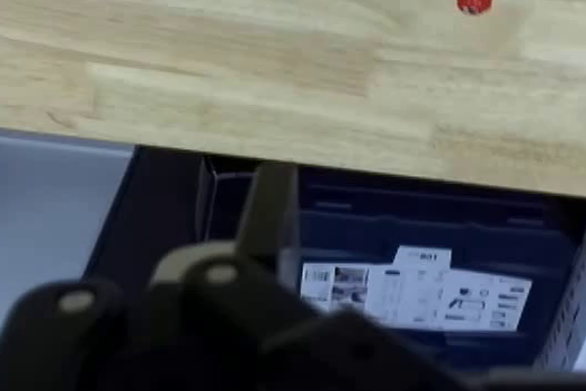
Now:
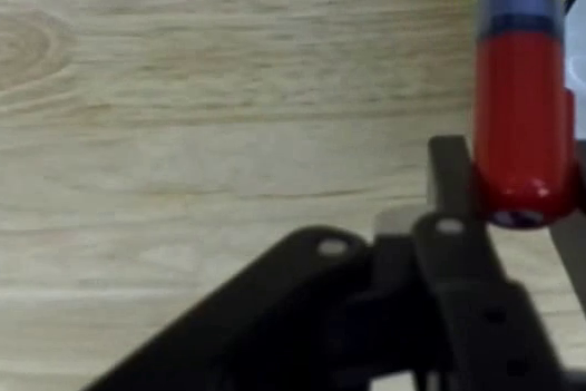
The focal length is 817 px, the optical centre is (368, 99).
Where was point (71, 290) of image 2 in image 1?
out of view
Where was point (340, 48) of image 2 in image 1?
out of view
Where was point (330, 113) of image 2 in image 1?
out of view
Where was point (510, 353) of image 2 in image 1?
on the gripper
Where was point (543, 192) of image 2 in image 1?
moved
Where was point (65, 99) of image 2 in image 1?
out of view
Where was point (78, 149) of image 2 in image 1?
out of view
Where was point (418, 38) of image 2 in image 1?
out of view
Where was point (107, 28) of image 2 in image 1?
out of view
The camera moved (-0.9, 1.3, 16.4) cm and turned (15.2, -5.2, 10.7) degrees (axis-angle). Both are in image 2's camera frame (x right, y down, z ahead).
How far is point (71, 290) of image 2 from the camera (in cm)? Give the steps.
Match in image 1: out of view, so can't triangulate
Depth: about 41.8 cm
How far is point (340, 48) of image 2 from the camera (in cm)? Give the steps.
Match in image 1: out of view, so can't triangulate
Depth: about 37.5 cm
